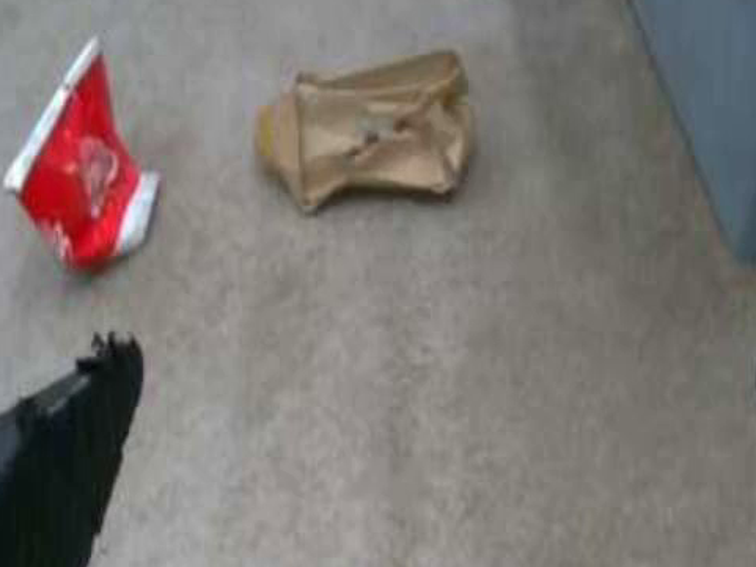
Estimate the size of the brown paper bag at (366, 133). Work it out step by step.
Actual span: about 17.1 cm
Edge pixels: (258, 149), (471, 118)
Span in the image = sqrt((471 - 258)^2 + (149 - 118)^2) = 215 px
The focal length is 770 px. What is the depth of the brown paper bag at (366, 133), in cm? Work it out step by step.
Depth = focal length * actual span / span in the image = 770 * 17.1 / 215 = 61.2 cm
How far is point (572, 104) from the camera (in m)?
0.67
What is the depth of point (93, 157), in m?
0.60
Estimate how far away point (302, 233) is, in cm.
60.0
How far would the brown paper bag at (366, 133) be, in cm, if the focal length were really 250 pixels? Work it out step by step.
Depth = focal length * actual span / span in the image = 250 * 17.1 / 215 = 19.9 cm
